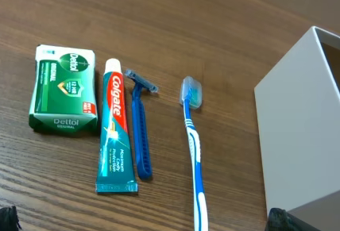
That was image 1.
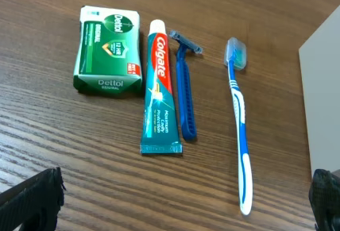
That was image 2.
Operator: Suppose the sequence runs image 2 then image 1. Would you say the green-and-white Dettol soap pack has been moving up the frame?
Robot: no
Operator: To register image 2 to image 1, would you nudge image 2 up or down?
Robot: down
